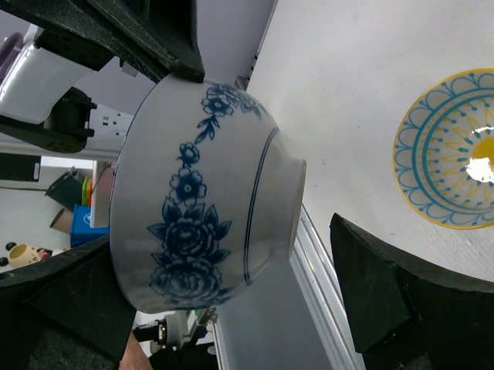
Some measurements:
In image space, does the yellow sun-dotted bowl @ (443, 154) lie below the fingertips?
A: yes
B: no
B
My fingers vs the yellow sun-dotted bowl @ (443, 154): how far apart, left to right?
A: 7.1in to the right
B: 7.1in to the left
A
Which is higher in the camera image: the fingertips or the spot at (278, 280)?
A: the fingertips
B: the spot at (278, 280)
A
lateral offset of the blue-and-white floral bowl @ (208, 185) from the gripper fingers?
0.4in to the left
